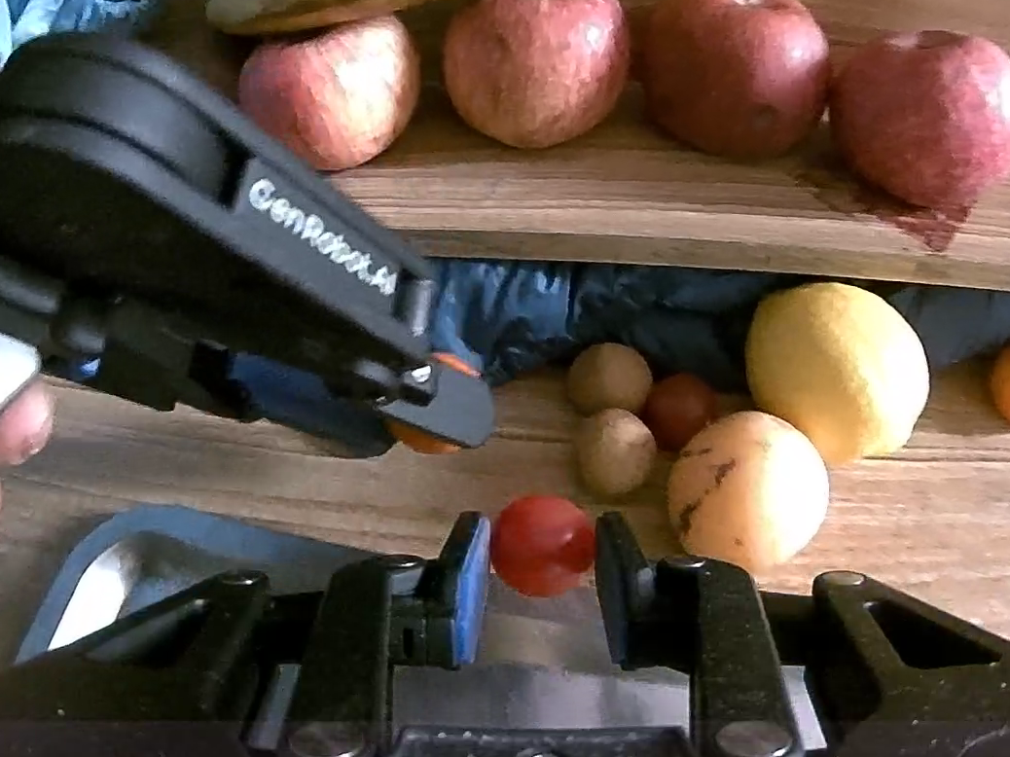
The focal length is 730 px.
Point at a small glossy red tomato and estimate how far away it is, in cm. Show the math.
Pixel: (543, 543)
Endpoints: (542, 495), (542, 597)
Size in pixels = 597 - 495 = 102 px
True size ~ 2.0 cm
Depth = focal length * true size / size in pixels = 730 * 2.0 / 102 = 14.3 cm
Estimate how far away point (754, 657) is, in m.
0.07
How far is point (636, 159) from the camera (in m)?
0.25
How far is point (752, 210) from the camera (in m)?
0.22
